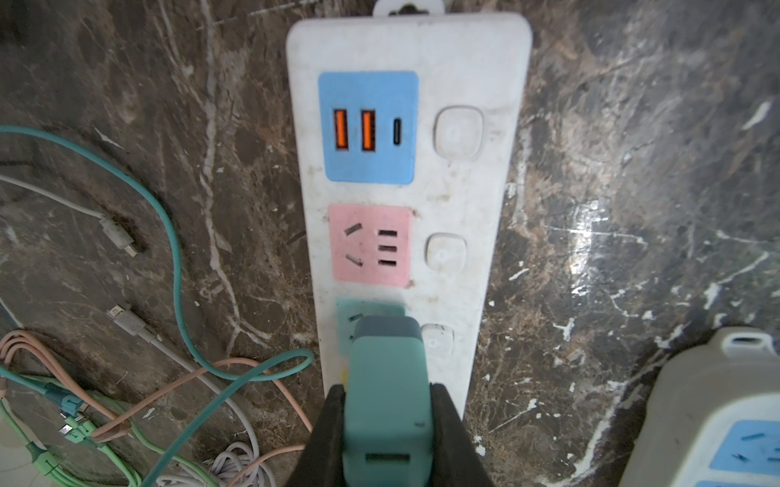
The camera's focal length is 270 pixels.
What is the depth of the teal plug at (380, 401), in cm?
7.5
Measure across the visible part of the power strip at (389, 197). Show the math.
Real span ≈ 7.6 cm
Opposite edges: (301, 182), (499, 216)
Apparent span = √((499 − 301)² + (216 − 182)²) = 201 px
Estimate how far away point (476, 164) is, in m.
0.095
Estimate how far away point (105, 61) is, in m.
0.132
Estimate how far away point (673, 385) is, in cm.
13.8
